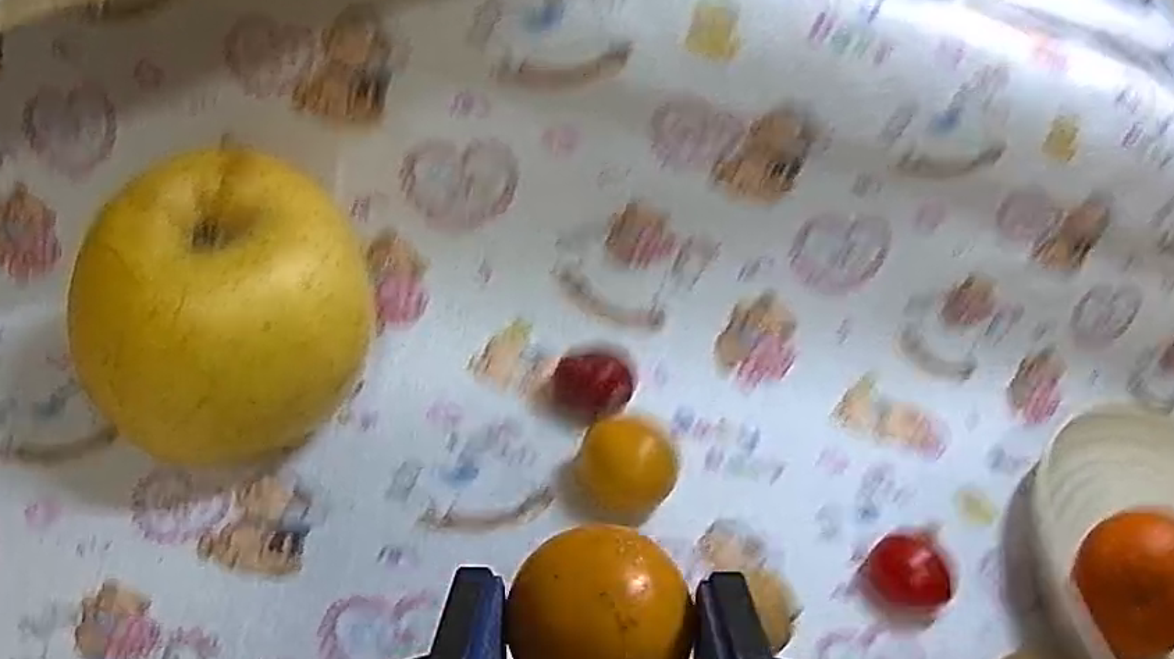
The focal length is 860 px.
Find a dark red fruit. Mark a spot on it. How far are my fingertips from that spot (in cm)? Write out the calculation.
Where the fingertips would meet: pixel (587, 596), depth ≈ 13.1 cm
Dark red fruit: pixel (590, 383), depth ≈ 26.5 cm
Forward = object depth - fingertip depth = 26.5 - 13.1 = 13.4 cm
Right of the fingertips ≈ 0.1 cm
Down from the fingertips ≈ -3.2 cm
Distance = √(forward² + right² + down²) = √(13.4² + 0.1² + (-3.2)²) = 13.8 cm
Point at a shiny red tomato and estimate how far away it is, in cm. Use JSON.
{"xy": [907, 572], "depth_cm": 23.5}
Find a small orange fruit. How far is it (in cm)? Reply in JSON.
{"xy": [1138, 572], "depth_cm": 21.7}
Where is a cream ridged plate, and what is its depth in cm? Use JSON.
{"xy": [1116, 458], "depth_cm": 30.7}
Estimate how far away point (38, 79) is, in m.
0.219
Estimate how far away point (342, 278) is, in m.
0.209
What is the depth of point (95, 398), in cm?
19.7
